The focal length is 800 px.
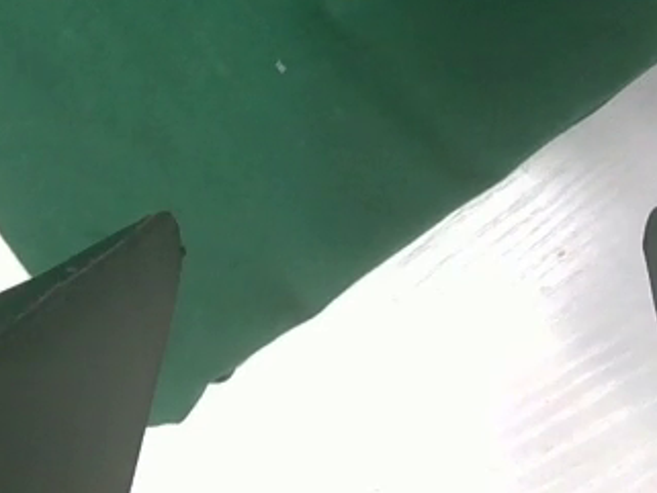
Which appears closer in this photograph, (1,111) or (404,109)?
(404,109)

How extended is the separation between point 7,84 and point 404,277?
13.2 cm

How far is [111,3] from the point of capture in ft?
0.694

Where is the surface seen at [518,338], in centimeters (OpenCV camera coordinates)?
(4.9, 2.3, 20.8)

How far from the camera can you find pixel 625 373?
0.652 feet

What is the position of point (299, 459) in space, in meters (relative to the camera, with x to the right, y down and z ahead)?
(-0.008, 0.065, 0.254)

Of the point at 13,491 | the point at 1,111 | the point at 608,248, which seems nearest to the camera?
the point at 13,491

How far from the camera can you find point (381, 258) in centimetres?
20.9

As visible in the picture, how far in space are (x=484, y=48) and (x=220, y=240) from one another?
0.094m

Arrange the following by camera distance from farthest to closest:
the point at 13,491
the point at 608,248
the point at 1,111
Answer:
1. the point at 1,111
2. the point at 608,248
3. the point at 13,491

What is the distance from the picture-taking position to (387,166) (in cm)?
19.6

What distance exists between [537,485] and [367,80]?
0.391ft

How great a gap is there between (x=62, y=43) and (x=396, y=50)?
10.0 cm

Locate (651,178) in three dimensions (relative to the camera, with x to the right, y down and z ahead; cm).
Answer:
(7.4, -1.5, 17.8)

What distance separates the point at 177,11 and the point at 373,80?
57mm

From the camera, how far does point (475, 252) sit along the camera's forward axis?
20.4 cm

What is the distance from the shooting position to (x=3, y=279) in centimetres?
28.1

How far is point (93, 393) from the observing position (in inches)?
4.58

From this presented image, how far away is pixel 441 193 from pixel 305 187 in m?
0.037

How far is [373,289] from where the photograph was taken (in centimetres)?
22.1

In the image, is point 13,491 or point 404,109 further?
point 404,109

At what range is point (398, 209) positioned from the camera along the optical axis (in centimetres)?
20.0

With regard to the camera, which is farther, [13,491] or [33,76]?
[33,76]
